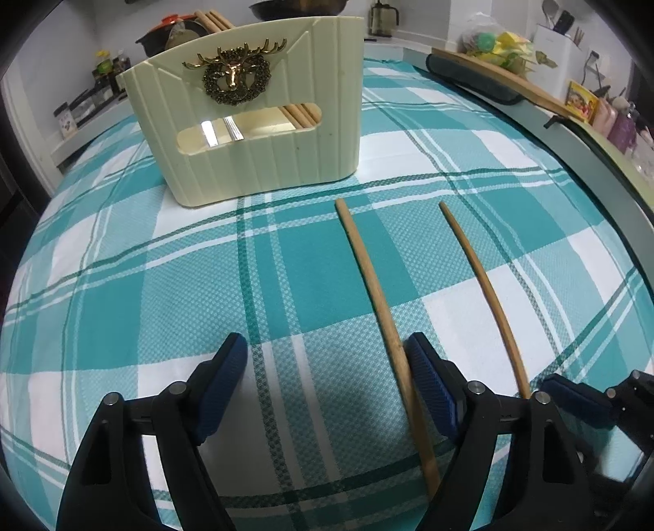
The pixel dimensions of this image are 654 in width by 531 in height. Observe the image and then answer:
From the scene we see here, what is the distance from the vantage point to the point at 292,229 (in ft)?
0.523

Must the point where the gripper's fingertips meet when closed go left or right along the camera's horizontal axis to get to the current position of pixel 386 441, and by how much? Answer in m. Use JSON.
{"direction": "right", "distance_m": 0.028}

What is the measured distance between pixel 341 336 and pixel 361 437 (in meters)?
0.050

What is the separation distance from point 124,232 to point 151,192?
5.2cm

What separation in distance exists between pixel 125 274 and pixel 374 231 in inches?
7.20

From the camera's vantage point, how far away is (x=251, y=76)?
10.5 centimetres

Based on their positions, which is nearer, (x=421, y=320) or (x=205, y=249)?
(x=421, y=320)

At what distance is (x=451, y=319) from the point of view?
0.123 metres

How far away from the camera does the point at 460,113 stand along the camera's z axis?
27.8 centimetres

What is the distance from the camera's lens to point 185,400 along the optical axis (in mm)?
67

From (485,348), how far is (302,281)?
109mm

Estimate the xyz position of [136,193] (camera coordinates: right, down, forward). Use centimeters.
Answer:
(-19.6, -8.0, 20.0)

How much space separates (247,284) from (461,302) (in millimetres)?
123

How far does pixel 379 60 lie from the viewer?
46.9 centimetres

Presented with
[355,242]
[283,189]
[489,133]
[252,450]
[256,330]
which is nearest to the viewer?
[252,450]

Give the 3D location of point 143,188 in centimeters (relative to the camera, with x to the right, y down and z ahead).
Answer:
(-18.9, -8.5, 20.3)

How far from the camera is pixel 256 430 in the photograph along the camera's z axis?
0.095 m

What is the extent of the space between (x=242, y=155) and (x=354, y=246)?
0.314ft

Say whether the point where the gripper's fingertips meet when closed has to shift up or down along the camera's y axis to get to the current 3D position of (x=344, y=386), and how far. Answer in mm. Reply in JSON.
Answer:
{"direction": "down", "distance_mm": 19}

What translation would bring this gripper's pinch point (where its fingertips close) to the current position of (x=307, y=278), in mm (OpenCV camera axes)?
(-10, -30, 9)

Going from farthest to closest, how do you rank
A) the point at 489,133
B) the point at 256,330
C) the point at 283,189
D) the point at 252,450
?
the point at 489,133 → the point at 283,189 → the point at 256,330 → the point at 252,450

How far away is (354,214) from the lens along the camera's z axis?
0.165m

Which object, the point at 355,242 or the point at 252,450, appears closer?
the point at 252,450

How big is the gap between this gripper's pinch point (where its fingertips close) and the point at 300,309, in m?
0.019

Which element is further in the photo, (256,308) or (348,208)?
(348,208)

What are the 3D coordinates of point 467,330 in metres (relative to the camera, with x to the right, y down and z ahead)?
(0.077, 0.032, 0.118)

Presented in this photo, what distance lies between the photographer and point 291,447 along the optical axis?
0.300 ft
